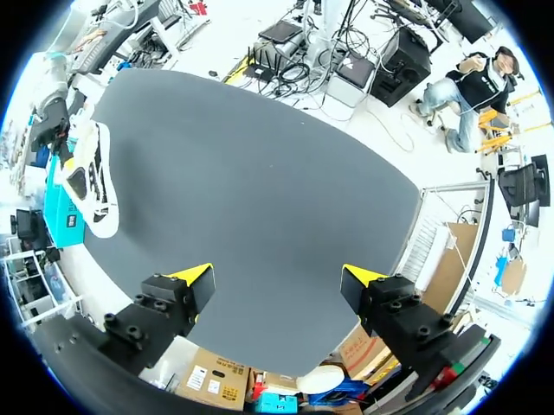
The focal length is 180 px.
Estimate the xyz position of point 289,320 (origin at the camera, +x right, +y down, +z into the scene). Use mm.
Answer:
(27, 289, 383)

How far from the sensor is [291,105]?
1.040 m

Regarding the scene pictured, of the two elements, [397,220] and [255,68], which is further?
[255,68]

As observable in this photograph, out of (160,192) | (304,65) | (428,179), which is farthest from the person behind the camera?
(428,179)

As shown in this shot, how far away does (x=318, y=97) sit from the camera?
3.398 ft

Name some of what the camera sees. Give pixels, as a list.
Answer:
- shoe [91, 177]
- teal box [57, 213]

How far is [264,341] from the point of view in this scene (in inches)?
15.10

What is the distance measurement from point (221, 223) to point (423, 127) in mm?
1814

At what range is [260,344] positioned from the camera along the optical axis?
1.258 feet

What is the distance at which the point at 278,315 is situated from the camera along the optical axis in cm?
38.3

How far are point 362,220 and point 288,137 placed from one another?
0.246 m

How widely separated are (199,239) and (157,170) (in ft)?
0.665

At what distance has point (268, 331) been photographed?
15.09 inches

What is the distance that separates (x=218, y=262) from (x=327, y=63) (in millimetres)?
1297

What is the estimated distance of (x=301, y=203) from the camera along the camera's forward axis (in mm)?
380

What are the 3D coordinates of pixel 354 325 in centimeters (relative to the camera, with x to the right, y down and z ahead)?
(20.7, 33.5, 38.6)

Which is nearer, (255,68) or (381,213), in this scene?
(381,213)

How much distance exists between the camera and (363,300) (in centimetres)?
7.7
